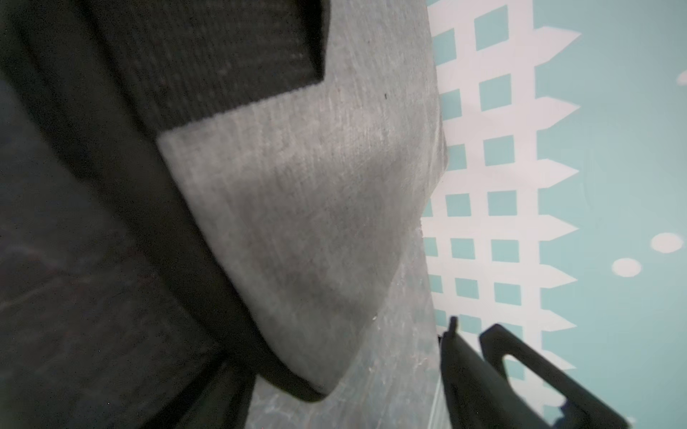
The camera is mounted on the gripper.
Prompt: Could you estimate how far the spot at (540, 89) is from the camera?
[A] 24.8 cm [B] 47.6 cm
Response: A

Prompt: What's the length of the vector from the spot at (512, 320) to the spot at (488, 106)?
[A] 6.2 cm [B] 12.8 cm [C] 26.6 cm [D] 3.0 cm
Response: C

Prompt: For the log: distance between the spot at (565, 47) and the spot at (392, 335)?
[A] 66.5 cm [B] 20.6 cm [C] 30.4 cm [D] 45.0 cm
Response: C

